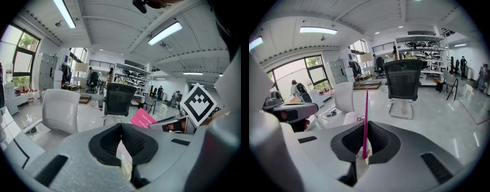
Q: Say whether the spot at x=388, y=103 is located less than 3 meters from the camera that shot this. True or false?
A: True
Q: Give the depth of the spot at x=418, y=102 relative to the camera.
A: 1.14 meters
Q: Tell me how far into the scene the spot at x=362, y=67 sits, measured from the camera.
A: 5.03 meters
